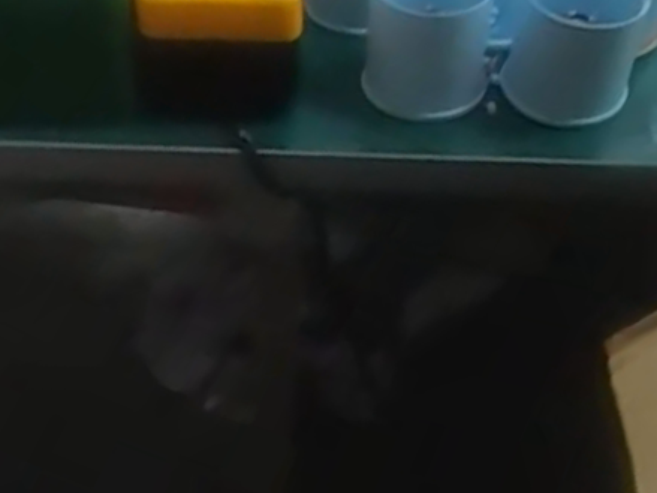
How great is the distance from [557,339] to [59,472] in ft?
1.954

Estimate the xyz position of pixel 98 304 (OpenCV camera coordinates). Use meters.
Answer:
(-0.340, 0.086, 1.530)

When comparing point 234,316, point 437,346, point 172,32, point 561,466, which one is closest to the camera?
point 172,32

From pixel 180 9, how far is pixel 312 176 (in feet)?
0.294

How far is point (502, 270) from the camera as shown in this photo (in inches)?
50.52

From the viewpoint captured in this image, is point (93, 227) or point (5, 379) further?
point (93, 227)

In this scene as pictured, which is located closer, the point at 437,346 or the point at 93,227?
the point at 437,346

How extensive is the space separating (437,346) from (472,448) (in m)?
0.139

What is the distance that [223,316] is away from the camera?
1.442 meters

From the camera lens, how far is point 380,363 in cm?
132.6

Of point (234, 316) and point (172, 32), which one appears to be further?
point (234, 316)

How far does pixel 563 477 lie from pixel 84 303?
0.745 m

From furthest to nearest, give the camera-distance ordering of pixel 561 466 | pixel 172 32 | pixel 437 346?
1. pixel 437 346
2. pixel 561 466
3. pixel 172 32

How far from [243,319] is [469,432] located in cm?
35.9

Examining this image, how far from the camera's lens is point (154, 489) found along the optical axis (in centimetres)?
118.3

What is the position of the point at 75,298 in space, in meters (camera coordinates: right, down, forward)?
(-0.375, 0.078, 1.539)

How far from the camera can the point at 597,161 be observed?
0.451 meters

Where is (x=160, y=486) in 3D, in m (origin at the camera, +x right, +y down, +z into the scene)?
(-0.193, 0.275, 1.187)

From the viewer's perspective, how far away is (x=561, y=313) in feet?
4.045

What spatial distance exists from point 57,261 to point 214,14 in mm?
1180

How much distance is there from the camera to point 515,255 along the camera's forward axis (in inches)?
49.40

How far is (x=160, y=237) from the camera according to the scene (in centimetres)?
144.6

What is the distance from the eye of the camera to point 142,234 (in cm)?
145.2
